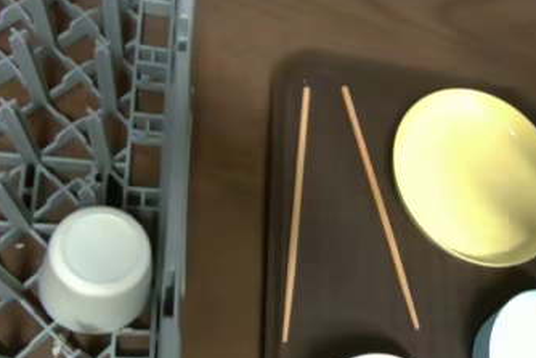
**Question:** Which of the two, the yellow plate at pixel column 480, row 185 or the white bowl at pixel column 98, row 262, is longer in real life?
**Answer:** The yellow plate

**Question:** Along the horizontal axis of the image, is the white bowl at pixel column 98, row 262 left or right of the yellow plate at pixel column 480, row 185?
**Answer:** Left

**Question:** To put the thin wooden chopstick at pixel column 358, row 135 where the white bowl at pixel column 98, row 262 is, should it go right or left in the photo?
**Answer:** Left

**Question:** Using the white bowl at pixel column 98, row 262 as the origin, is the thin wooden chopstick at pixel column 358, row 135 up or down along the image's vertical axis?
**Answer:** Up

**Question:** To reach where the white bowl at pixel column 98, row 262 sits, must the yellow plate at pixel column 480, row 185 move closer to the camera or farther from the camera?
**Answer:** Closer

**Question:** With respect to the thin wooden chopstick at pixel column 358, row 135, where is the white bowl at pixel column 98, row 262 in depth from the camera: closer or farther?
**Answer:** Closer

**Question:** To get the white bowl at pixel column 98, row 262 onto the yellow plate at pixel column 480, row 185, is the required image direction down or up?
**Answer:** Up

